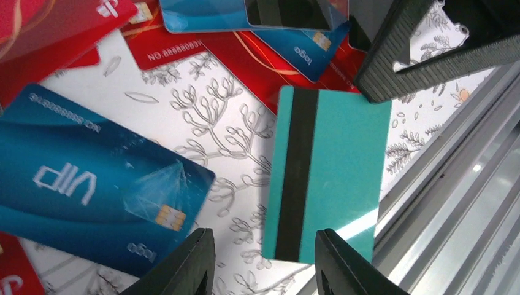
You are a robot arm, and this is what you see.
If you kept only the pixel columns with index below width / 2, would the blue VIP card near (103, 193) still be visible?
yes
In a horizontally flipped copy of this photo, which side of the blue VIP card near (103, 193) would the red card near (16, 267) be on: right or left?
right
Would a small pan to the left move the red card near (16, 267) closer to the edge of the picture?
no
